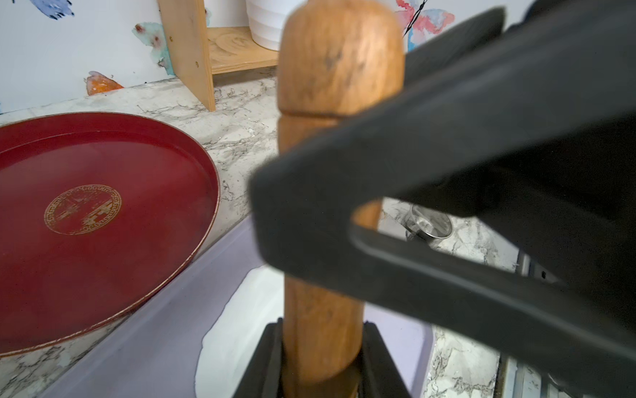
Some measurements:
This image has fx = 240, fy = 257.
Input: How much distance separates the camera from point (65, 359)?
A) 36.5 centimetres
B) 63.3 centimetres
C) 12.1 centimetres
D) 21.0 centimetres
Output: D
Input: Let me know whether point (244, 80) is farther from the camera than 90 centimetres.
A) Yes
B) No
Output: B
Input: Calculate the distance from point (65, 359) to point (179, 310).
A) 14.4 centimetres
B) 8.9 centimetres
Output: B
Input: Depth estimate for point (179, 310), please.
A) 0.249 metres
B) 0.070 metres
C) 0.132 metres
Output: A
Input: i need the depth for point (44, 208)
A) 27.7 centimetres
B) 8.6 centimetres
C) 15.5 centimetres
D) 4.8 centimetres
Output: A
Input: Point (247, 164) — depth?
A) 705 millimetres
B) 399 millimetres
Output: B
